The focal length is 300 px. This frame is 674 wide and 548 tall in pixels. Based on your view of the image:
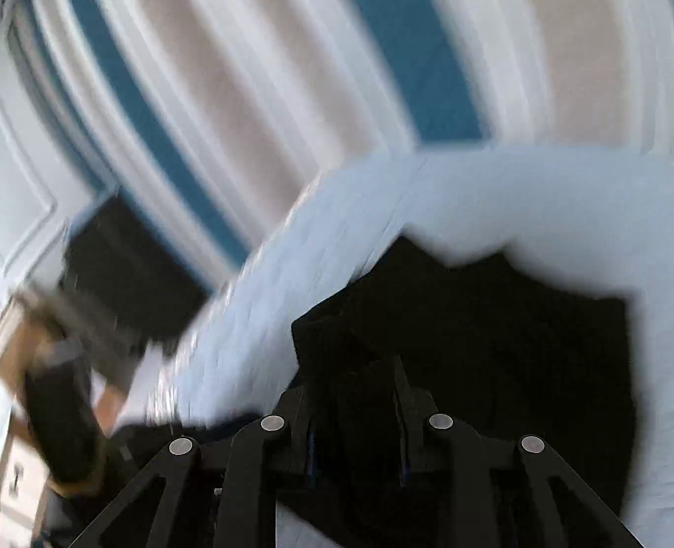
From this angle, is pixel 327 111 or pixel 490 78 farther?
pixel 327 111

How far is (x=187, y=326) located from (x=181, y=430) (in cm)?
126.0

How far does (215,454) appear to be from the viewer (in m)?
0.07

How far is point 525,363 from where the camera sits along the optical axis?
6.31 inches

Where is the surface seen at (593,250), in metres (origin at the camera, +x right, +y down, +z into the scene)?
(0.224, -0.024, 0.197)

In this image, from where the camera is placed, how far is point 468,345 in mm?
183

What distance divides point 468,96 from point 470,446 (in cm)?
50.4

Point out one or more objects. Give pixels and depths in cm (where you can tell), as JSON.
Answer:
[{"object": "black pants", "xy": [503, 351], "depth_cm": 17.3}, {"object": "cardboard box", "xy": [19, 346]}]

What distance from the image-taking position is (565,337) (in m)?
0.15

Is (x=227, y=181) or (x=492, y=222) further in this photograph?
(x=227, y=181)

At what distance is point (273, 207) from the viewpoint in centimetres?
74.0

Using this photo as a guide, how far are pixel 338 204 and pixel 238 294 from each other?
0.632 ft

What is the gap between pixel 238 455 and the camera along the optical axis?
63 millimetres

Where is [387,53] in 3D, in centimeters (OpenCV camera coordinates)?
(7.7, -36.2, 39.6)

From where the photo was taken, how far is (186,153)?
71.1 cm

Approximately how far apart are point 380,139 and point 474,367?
0.49m

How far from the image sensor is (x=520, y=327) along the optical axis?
0.18m

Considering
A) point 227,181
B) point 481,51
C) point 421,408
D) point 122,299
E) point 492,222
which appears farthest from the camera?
point 122,299
